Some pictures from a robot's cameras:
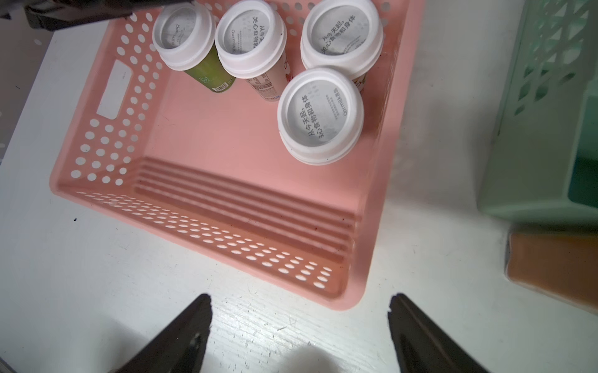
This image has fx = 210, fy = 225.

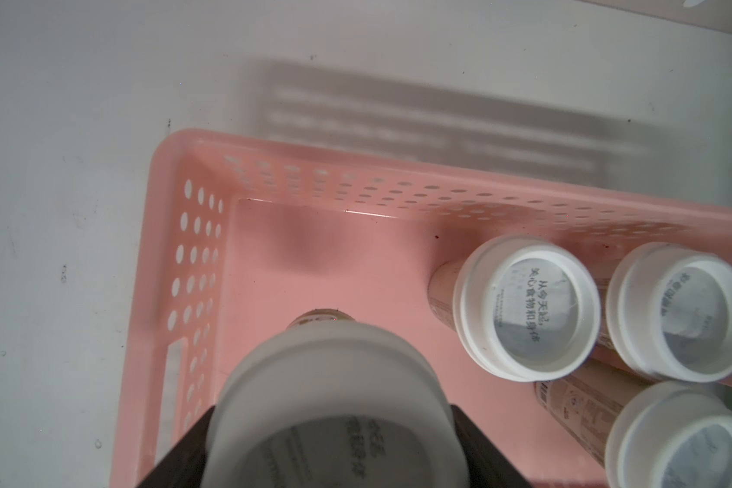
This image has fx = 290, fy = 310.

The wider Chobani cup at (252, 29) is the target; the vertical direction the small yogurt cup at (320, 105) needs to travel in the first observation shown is up.
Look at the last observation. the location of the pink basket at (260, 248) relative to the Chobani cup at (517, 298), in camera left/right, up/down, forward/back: 0.147 m left, 0.024 m up and 0.059 m forward
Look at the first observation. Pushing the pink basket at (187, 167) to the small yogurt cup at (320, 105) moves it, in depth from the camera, closer
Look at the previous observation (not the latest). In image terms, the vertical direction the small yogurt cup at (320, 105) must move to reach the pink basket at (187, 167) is down.
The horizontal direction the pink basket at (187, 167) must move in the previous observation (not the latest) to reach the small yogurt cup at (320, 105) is right.
